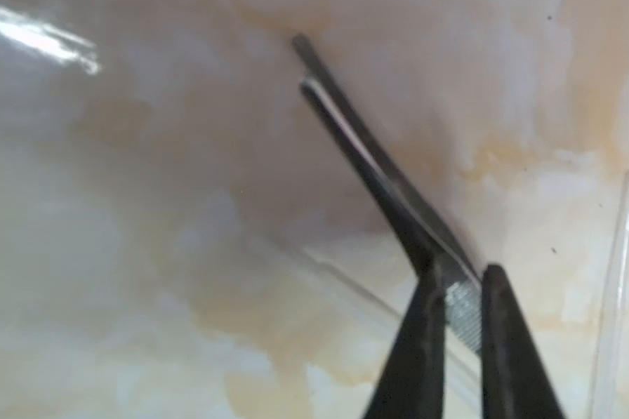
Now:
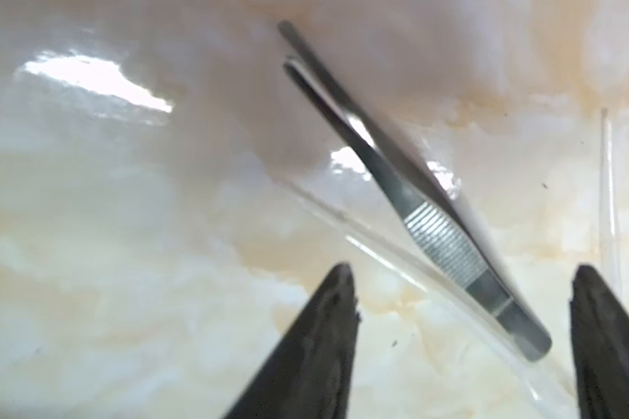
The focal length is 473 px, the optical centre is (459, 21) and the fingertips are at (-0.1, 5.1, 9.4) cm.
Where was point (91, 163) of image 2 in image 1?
[15, 190]
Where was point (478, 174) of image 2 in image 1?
[485, 233]
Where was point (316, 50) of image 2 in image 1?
[332, 73]
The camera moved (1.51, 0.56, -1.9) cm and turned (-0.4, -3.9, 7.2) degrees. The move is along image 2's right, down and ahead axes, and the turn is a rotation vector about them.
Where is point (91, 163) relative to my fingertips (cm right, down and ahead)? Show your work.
Match in image 1: (15, 190)
Lens distortion: small
With the camera's turn undone = (15, 190) rotated by (0.4, 3.9, -7.2) degrees = (95, 226)
Disparity in y = 226 - 163 = 63 px
Pixels from centre = 226 - 21 = 205 px
Depth = (focal length * move down - pixels from centre * move ahead) / disparity = (473 * 0.56 - 205 * (-1.9)) / 63 = (264.88 - (-389.5)) / 63 = 654.38 / 63 = 10.4 cm
Right of the camera ~ -8.1 cm
Down from the camera ~ 2.9 cm
From the fingertips = (right, down, depth) - fingertips = (-8.1, 2.9, 10.4) - (-0.1, 5.1, 9.4) = (-8.0, -2.2, 1.0) cm
Between the fingers? no
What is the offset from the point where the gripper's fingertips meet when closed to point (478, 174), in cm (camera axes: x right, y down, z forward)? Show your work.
Match in image 1: (485, 233)
Lens distortion: small
With the camera's turn undone = (485, 233) rotated by (0.4, 3.9, -7.2) degrees = (544, 224)
Disparity in x = 544 - 478 = 66 px
Pixels from centre = 544 - 459 = 85 px
Depth = (focal length * move right - pixels from centre * move ahead) / disparity = (473 * 1.51 - 85 * (-1.9)) / 66 = (714.23 - (-161.5)) / 66 = 875.73 / 66 = 13.3 cm
Right of the camera ~ 0.5 cm
Down from the camera ~ 4.0 cm
From the fingertips = (right, down, depth) - fingertips = (0.5, 4.0, 13.3) - (-0.1, 5.1, 9.4) = (0.6, -1.1, 3.9) cm
Between the fingers? no
